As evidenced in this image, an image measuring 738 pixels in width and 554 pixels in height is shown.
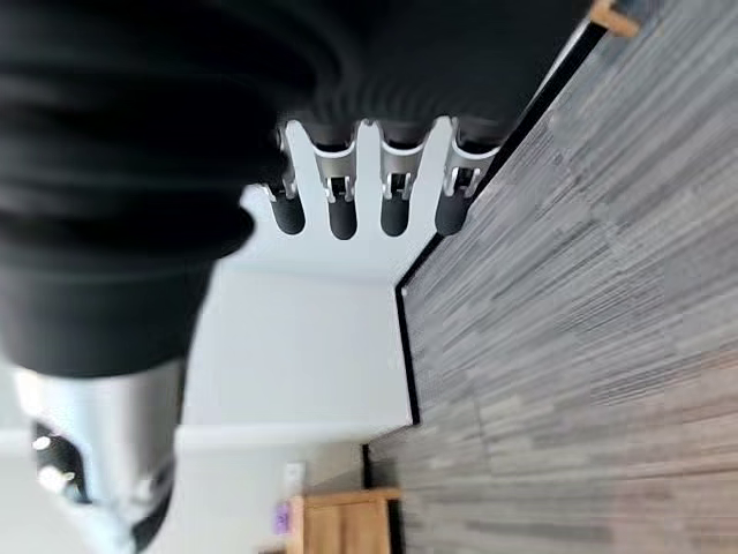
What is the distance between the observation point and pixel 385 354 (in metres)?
1.43

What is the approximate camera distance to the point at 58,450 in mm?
106

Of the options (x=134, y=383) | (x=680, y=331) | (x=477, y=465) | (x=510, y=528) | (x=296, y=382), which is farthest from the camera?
(x=296, y=382)

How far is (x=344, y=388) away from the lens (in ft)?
4.32

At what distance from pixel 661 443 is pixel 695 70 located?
2.063ft

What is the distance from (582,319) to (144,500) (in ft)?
2.79

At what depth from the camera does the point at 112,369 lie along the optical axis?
0.267 ft

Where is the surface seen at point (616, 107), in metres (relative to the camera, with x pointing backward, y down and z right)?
(-0.733, -0.376, 0.533)

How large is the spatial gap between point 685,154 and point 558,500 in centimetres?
71.2

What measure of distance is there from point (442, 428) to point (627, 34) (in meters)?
1.10

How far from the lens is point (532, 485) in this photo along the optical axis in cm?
85.7

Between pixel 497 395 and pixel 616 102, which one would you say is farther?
pixel 497 395

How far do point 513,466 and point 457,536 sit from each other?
13.58 inches

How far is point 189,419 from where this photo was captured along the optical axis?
1.11m

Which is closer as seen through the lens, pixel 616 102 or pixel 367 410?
pixel 616 102

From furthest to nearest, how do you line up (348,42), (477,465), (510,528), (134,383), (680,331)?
(477,465) → (510,528) → (680,331) → (134,383) → (348,42)

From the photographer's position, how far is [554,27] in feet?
0.21

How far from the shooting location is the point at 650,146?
66.4 cm

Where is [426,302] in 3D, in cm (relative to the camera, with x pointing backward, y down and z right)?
(-135.5, 3.1, 27.8)

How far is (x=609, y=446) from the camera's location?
69.7 centimetres

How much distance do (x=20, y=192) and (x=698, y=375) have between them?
0.80m

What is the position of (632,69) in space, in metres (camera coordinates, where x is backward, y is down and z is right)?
(-0.706, -0.438, 0.548)
